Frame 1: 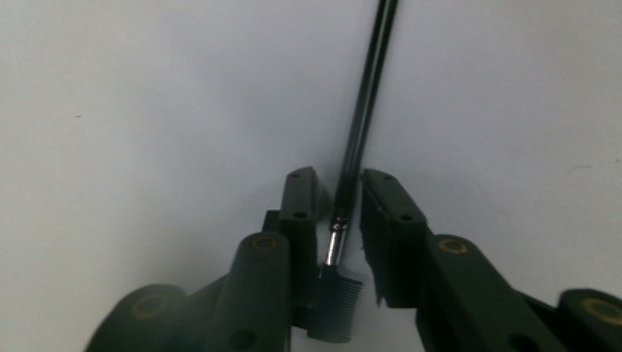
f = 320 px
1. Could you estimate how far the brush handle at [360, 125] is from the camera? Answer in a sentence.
The z-distance from the camera to the brush handle at [360, 125] is 0.102 meters.
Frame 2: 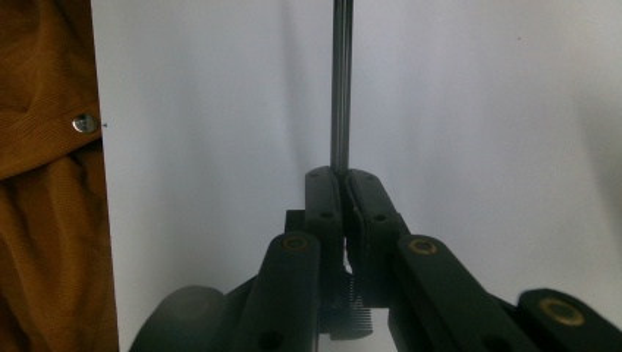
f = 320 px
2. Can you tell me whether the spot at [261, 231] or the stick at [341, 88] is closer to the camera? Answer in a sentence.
In the depth comparison of the spot at [261, 231] and the stick at [341, 88], the closer one is the stick at [341, 88].
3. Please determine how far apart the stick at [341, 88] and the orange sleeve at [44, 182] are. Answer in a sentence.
Between the stick at [341, 88] and the orange sleeve at [44, 182], the distance is 0.216 meters.
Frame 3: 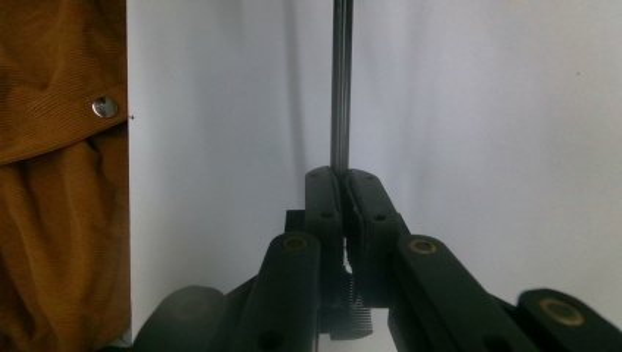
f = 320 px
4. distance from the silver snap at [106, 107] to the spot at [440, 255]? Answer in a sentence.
The silver snap at [106, 107] and the spot at [440, 255] are 0.222 meters apart.
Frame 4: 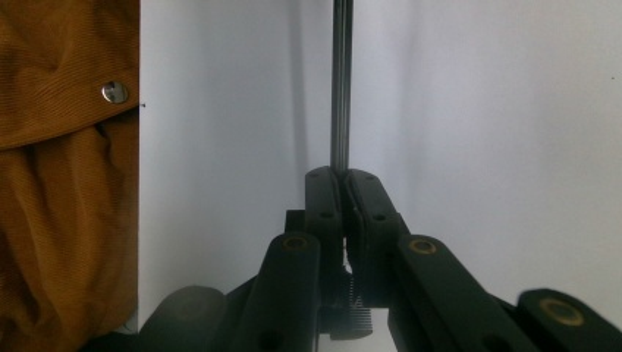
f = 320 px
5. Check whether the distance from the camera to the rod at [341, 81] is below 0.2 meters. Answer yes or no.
yes
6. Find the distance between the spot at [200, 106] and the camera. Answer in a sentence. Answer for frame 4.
The spot at [200, 106] has a depth from the camera of 0.161 meters.
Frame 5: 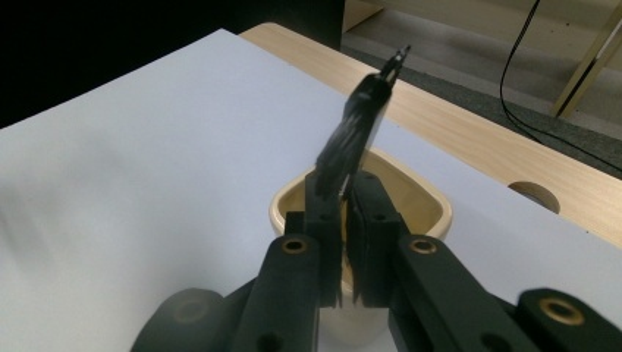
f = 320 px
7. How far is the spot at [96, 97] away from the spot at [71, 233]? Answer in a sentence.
The real-world distance between the spot at [96, 97] and the spot at [71, 233] is approximately 0.248 meters.
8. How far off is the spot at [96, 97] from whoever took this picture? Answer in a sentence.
Measured from the camera, the spot at [96, 97] is 0.472 meters away.
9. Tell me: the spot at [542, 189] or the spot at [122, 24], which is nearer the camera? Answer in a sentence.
Of the spot at [542, 189] and the spot at [122, 24], the shallower in depth is the spot at [542, 189].
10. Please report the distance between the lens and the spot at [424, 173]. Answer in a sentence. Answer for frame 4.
The z-distance from the camera to the spot at [424, 173] is 0.157 meters.
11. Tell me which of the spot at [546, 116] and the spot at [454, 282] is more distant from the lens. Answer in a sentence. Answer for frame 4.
Between the spot at [546, 116] and the spot at [454, 282], the one lying at greater depth is the spot at [546, 116].
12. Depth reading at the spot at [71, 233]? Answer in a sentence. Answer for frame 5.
The image puts the spot at [71, 233] at a depth of 0.317 meters.
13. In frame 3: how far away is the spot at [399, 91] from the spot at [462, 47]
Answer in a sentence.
The distance from the spot at [462, 47] to the spot at [399, 91] is 0.040 meters.
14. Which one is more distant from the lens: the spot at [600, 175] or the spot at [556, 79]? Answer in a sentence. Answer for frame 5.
Measured from the camera, the farther of the spot at [600, 175] and the spot at [556, 79] is the spot at [556, 79].
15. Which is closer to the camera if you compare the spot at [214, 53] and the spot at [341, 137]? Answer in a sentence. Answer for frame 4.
Of the spot at [341, 137] and the spot at [214, 53], the one nearer the lens is the spot at [341, 137].
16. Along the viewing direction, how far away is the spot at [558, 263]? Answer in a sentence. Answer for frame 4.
Seen from the camera, the spot at [558, 263] lies at a depth of 0.154 meters.
